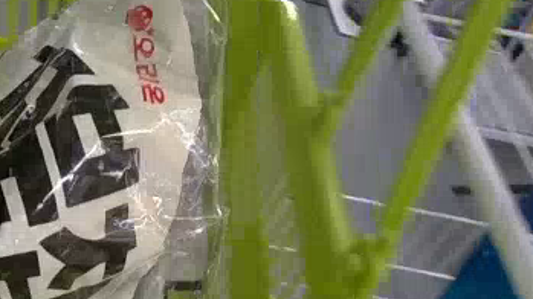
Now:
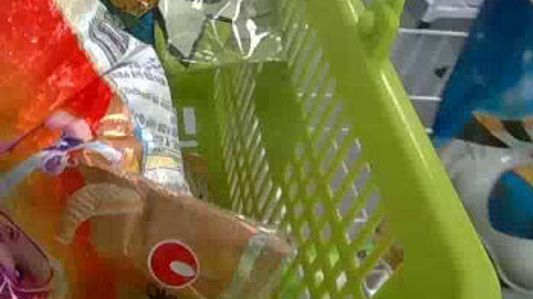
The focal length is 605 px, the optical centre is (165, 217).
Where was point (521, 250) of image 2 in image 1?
out of view
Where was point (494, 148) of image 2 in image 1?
out of view
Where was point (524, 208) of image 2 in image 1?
out of view
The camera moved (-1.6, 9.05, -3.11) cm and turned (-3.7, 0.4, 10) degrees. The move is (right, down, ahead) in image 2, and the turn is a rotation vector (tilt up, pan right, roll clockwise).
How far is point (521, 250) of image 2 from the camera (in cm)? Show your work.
Match in image 1: out of view, so can't triangulate
Depth ≈ 37.9 cm
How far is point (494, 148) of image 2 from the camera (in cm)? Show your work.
Match in image 1: out of view, so can't triangulate
Depth ≈ 40.4 cm
